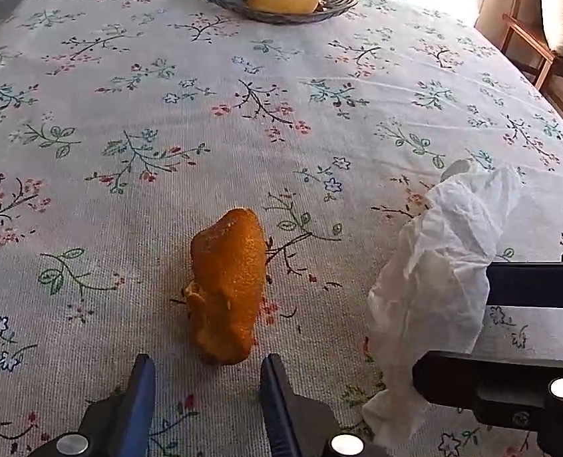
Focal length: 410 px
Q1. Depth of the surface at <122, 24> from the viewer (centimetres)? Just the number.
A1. 27.3

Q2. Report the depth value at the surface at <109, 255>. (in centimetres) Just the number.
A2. 14.4

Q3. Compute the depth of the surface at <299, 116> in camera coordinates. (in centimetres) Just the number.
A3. 22.0

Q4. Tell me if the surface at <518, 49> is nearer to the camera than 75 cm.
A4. nope

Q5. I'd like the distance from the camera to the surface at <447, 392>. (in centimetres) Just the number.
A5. 10.9

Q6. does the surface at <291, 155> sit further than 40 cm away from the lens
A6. nope

